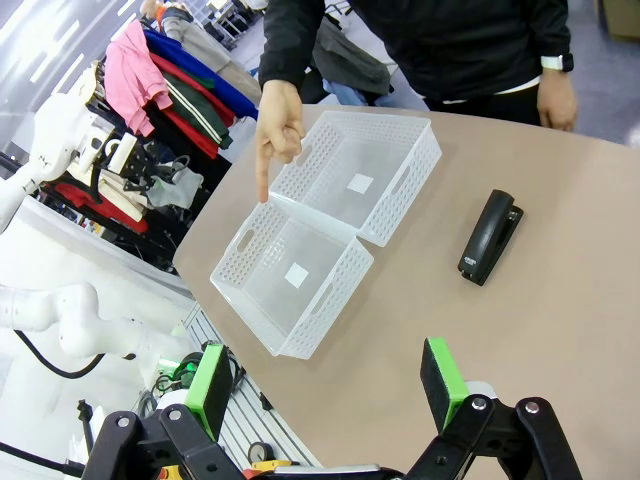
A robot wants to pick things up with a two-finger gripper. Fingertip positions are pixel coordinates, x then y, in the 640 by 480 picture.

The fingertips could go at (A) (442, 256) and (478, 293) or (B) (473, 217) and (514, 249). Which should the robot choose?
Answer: B

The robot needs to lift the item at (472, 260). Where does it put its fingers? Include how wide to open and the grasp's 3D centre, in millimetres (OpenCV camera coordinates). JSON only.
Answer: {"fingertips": [[470, 225], [514, 246]], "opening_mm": 72, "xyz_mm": [221, -14, 434]}

